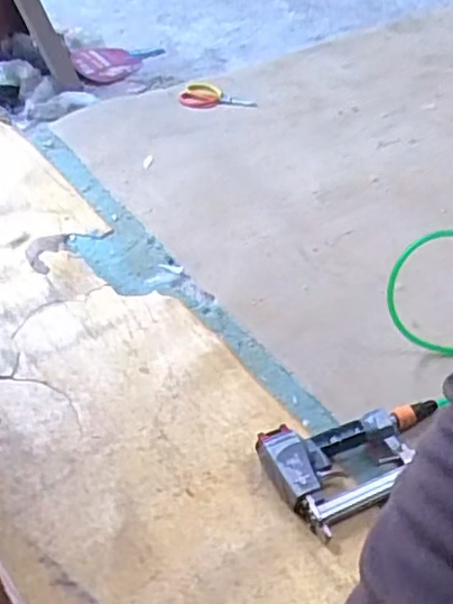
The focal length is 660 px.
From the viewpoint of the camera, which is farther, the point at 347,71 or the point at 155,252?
the point at 347,71

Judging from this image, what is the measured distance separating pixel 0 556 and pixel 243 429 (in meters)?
0.329

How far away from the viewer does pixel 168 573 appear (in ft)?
2.361

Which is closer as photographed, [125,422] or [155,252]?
[125,422]

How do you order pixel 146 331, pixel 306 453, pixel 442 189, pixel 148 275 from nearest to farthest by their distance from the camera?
pixel 306 453 → pixel 146 331 → pixel 148 275 → pixel 442 189

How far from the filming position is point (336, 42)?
1.639 m

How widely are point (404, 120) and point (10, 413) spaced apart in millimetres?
1005

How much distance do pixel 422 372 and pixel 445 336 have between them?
0.078 metres

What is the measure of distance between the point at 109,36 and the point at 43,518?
4.578ft

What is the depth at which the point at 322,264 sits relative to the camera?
1098 millimetres

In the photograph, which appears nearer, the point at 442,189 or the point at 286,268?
the point at 286,268

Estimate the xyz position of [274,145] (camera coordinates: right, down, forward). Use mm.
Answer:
(98, -323, 1362)

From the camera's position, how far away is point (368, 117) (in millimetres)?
1413

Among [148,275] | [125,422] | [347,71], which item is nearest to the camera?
[125,422]

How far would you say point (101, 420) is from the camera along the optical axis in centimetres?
88.1

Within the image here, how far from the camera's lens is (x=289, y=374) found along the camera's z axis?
92.6 centimetres

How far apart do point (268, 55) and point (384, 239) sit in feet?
2.501

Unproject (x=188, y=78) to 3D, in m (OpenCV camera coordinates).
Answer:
(-0.091, -0.542, 1.605)

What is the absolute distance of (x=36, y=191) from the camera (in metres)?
1.271

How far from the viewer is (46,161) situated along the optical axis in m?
1.377

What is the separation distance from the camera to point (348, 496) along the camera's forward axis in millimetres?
755

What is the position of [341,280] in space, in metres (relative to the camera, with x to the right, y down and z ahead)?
(0.185, -0.035, 1.058)

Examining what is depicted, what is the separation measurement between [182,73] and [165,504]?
3.853 ft
